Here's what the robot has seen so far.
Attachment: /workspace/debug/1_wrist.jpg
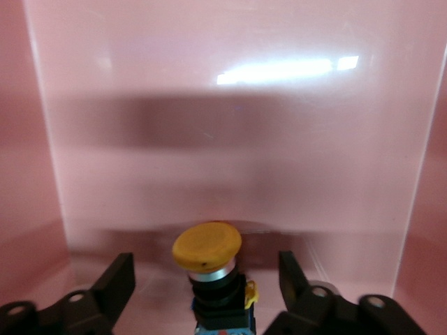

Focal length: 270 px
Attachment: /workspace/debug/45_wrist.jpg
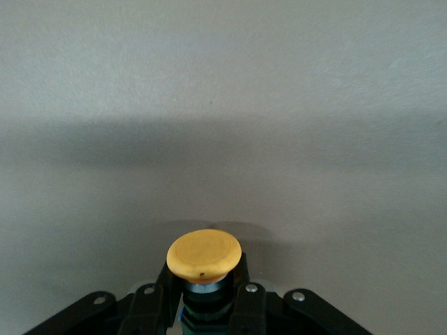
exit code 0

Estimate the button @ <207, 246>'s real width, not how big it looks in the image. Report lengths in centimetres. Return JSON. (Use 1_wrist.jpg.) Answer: {"answer_cm": 4.0}
